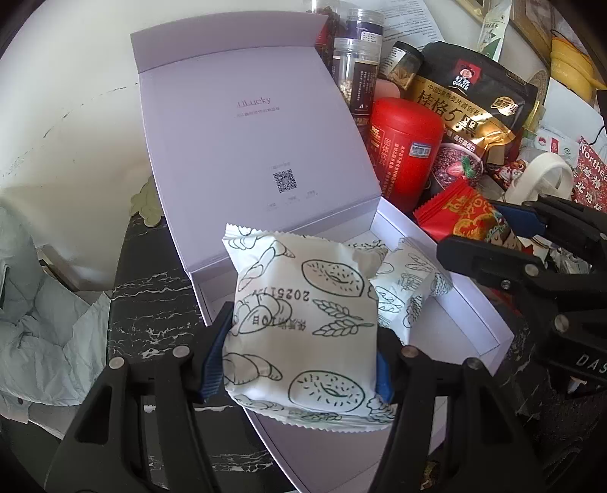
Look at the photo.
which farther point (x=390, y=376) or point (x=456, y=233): point (x=456, y=233)
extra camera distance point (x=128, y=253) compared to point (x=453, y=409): 21cm
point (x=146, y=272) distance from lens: 25cm
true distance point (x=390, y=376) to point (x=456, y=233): 7cm
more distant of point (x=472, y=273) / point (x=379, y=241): point (x=379, y=241)
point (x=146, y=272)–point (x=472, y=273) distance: 31cm
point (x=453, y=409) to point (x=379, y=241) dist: 24cm
